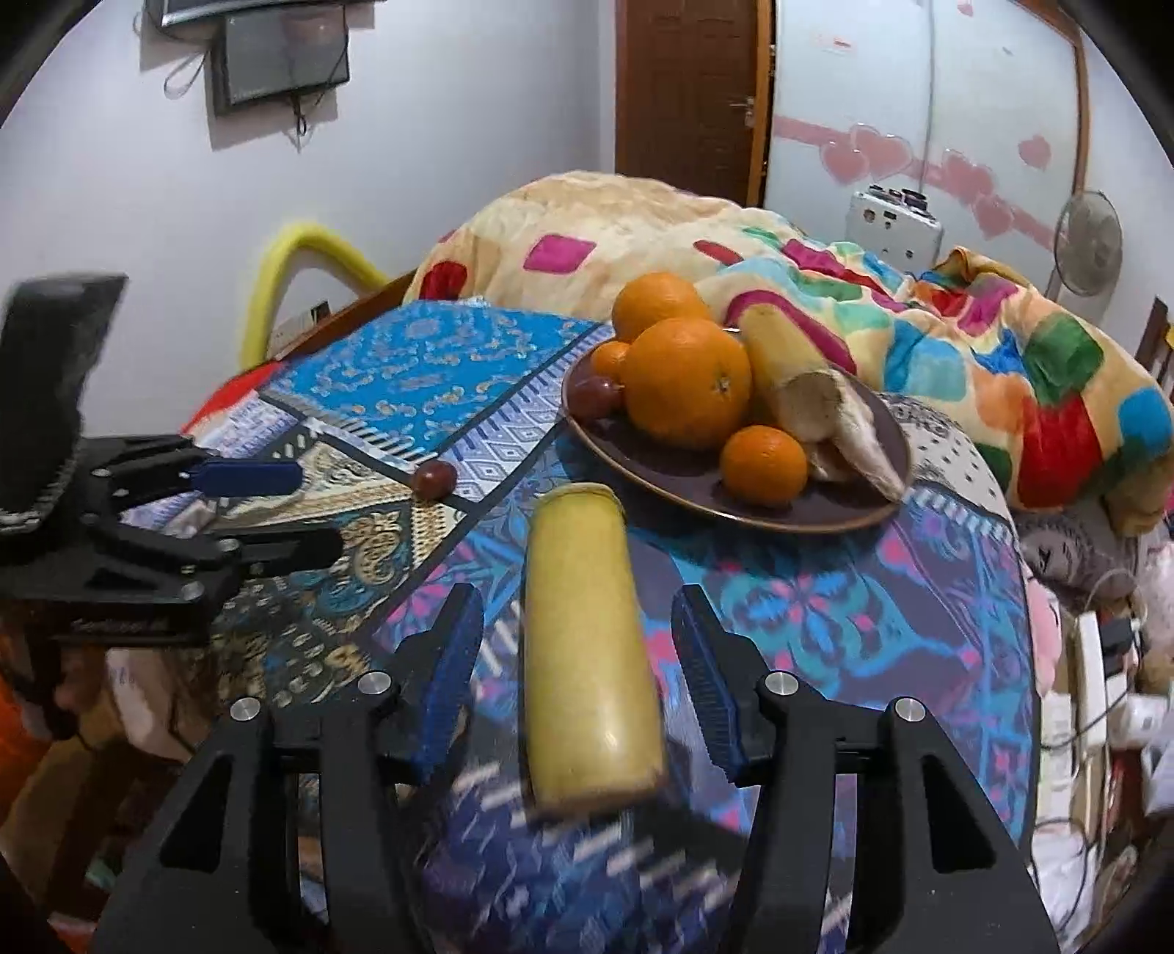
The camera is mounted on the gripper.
1. More than 1.9 cm wide: is that true of the yellow cylinder @ (588, 690)?
yes
2. please estimate depth for the yellow cylinder @ (588, 690)
(Unit: cm) Just the number.
10.2
3. How far from the small orange @ (764, 461) is the yellow cylinder @ (588, 690)? (Unit: cm) Just the number.
11.2
